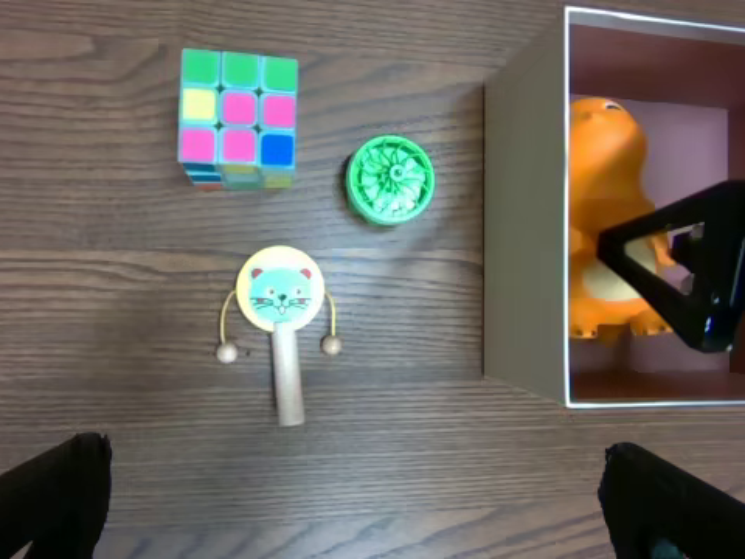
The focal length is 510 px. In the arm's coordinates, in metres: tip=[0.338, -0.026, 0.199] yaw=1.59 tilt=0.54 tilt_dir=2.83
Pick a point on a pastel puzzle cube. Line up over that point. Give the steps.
Pastel puzzle cube: pixel (238, 98)
Spot straight below the gripper: (292, 355)
Offset right in the image ≈ -0.032 m
Offset up in the image ≈ 0.130 m
Image right, in the arm's axes = (cos(yaw), sin(yaw)) = (cos(1.59), sin(1.59)) = (-0.019, 1.000)
Image up, in the arm's axes = (-sin(yaw), cos(yaw)) = (-1.000, -0.019)
Move = offset right × image right + offset up × image up = -0.032 × (-0.019, 1.000) + 0.130 × (-1.000, -0.019) = (-0.129, -0.034) m
Target = tip + move = (0.338, -0.026) + (-0.129, -0.034) = (0.209, -0.060) m
Length of the move = √((-0.129)² + (-0.034)²) = 0.133 m
Lined up before moving (within 0.02 m)? 0.133 ≥ 0.02, so no
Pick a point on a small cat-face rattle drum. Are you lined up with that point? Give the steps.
Small cat-face rattle drum: pixel (280, 292)
Spot straight below the gripper: (292, 355)
Offset right in the image ≈ -0.007 m
Offset up in the image ≈ 0.036 m
Image right, in the arm's axes = (cos(yaw), sin(yaw)) = (cos(1.59), sin(1.59)) = (-0.019, 1.000)
Image up, in the arm's axes = (-sin(yaw), cos(yaw)) = (-1.000, -0.019)
Move = offset right × image right + offset up × image up = -0.007 × (-0.019, 1.000) + 0.036 × (-1.000, -0.019) = (-0.036, -0.008) m
Target = tip + move = (0.338, -0.026) + (-0.036, -0.008) = (0.302, -0.034) m
Length of the move = √((-0.036)² + (-0.008)²) = 0.037 m
Lined up (within 0.02 m)? 0.037 ≥ 0.02, so no
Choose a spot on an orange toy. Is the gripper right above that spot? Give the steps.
Orange toy: pixel (607, 201)
Spot straight below the gripper: (292, 355)
Offset right in the image ≈ 0.168 m
Offset up in the image ≈ 0.089 m
Image right, in the arm's axes = (cos(yaw), sin(yaw)) = (cos(1.59), sin(1.59)) = (-0.019, 1.000)
Image up, in the arm's axes = (-sin(yaw), cos(yaw)) = (-1.000, -0.019)
Move = offset right × image right + offset up × image up = 0.168 × (-0.019, 1.000) + 0.089 × (-1.000, -0.019) = (-0.092, 0.166) m
Target = tip + move = (0.338, -0.026) + (-0.092, 0.166) = (0.246, 0.140) m
Length of the move = √((-0.092)² + 0.166²) = 0.190 m
Lined up (within 0.02 m)? 0.190 ≥ 0.02, so no
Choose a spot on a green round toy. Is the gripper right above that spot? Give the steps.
Green round toy: pixel (390, 171)
Spot straight below the gripper: (292, 355)
Offset right in the image ≈ 0.054 m
Offset up in the image ≈ 0.108 m
Image right, in the arm's axes = (cos(yaw), sin(yaw)) = (cos(1.59), sin(1.59)) = (-0.019, 1.000)
Image up, in the arm's axes = (-sin(yaw), cos(yaw)) = (-1.000, -0.019)
Move = offset right × image right + offset up × image up = 0.054 × (-0.019, 1.000) + 0.108 × (-1.000, -0.019) = (-0.109, 0.052) m
Target = tip + move = (0.338, -0.026) + (-0.109, 0.052) = (0.229, 0.026) m
Length of the move = √((-0.109)² + 0.052²) = 0.121 m
Lined up (within 0.02 m)? 0.121 ≥ 0.02, so no
